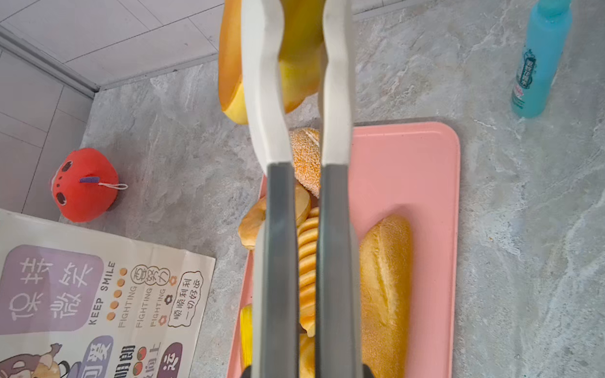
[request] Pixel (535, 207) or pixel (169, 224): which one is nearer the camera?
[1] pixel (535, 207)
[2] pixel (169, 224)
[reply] 1
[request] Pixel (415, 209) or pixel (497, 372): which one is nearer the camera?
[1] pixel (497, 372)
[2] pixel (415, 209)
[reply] 1
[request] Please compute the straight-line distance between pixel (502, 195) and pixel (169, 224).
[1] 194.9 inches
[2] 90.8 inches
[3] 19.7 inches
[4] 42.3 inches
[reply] 3
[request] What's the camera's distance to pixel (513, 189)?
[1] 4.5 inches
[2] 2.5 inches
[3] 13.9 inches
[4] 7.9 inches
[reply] 3
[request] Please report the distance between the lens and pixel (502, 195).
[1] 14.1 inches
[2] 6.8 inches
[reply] 1
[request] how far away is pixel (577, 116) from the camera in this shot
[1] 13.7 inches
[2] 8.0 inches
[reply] 1
